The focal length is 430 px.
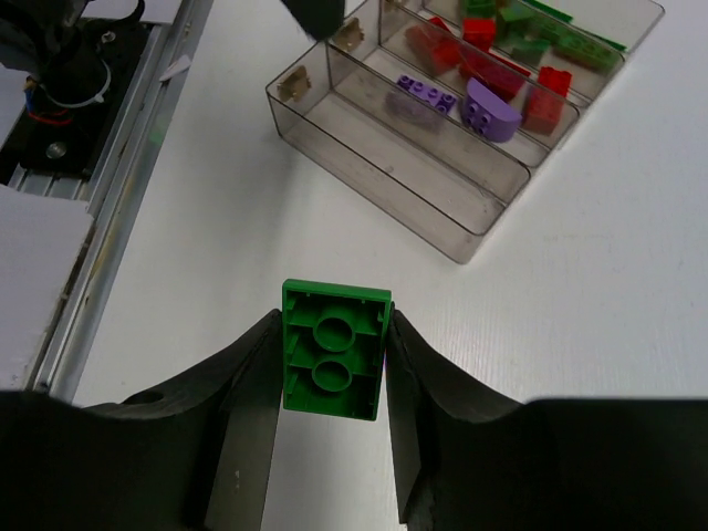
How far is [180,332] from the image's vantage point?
36.7 cm

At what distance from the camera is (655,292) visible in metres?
0.370

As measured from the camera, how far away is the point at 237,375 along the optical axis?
0.292 ft

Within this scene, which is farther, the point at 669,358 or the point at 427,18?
the point at 427,18

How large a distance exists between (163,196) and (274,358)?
349 millimetres

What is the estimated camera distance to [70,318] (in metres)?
0.374

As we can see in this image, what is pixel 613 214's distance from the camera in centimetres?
39.8

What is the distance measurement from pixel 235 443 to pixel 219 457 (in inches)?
0.40

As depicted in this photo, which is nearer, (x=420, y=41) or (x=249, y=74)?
(x=420, y=41)

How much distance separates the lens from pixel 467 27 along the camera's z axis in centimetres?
43.9

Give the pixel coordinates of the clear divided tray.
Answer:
[365, 178]

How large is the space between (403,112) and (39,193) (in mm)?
360

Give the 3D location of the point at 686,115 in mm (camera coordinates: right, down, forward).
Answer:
(338, -159, 436)

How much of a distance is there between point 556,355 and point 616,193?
0.569 ft

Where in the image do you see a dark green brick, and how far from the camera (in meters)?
(334, 349), 0.133 meters

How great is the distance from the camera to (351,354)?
13.8cm

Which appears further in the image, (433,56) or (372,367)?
(433,56)

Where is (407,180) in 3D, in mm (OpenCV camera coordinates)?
(51, -87, 414)

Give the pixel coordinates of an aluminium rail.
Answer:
(100, 254)

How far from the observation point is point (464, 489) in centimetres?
5.4
